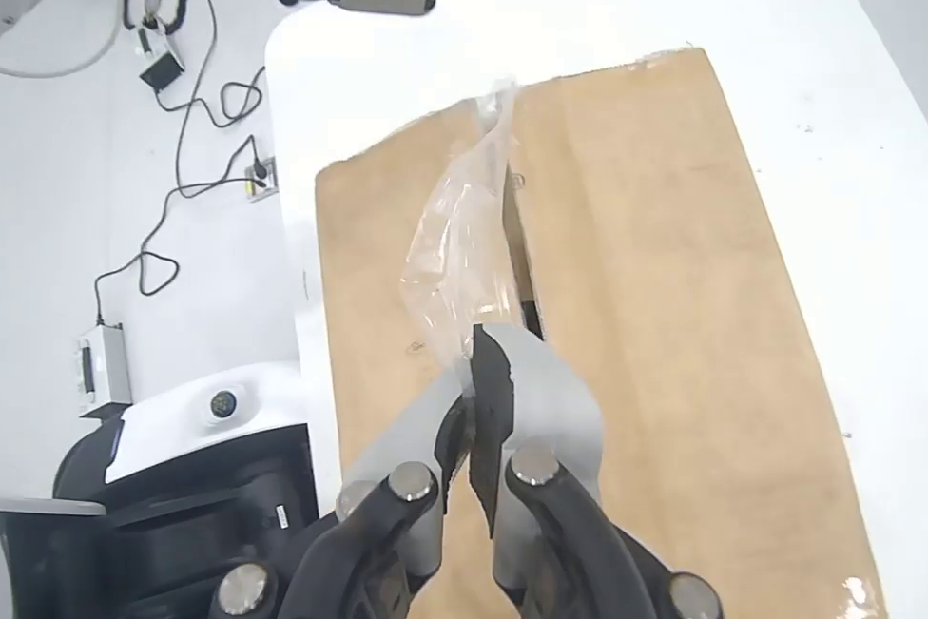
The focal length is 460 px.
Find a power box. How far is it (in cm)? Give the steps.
Pixel: (99, 359)
Edge pixels: (77, 373), (126, 369)
Apparent size = √((126 - 77)² + (373 - 369)²) = 49 px
Actual size ≈ 13.7 cm
Distance = focal length × actual size / apparent size = 460 × 13.7 / 49 = 128.6 cm
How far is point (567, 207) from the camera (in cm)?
24.2
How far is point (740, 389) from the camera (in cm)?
20.8
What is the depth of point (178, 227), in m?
1.318
